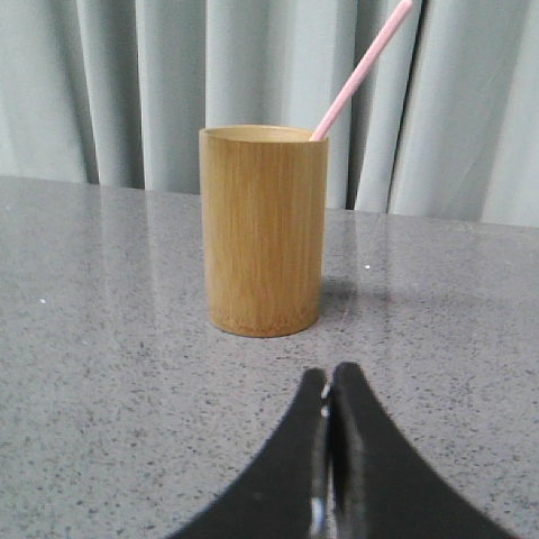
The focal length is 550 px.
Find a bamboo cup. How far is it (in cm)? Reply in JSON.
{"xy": [262, 171], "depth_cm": 32.2}
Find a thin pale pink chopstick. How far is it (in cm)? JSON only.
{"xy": [349, 84], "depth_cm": 33.5}
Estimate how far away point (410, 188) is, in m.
0.677
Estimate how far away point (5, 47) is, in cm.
68.9
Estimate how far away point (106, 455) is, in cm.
25.0
